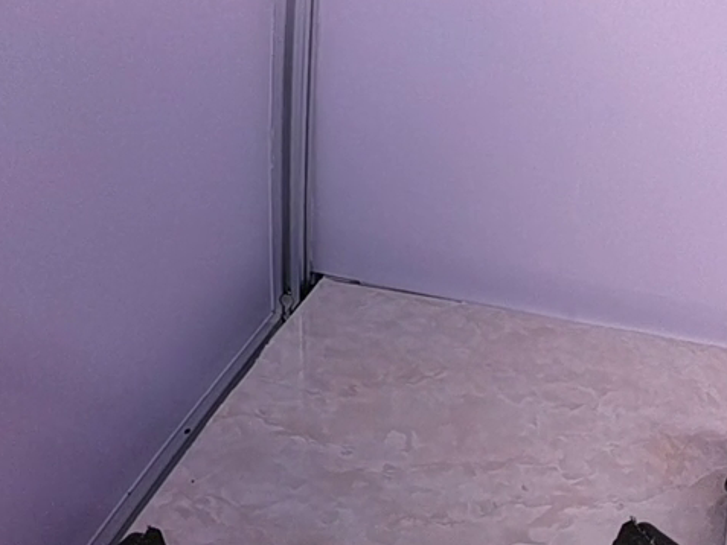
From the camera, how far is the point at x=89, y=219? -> approx. 25.3 cm
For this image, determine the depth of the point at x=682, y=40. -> approx. 36.3 cm
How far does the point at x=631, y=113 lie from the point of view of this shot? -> approx. 40.2 cm
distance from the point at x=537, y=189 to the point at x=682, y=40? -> approx. 18.7 cm
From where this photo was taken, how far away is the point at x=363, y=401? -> approx. 35.1 cm
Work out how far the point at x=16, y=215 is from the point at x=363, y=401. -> approx. 24.0 cm
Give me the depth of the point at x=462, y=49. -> approx. 42.2 cm
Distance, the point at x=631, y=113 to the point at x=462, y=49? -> approx. 15.3 cm
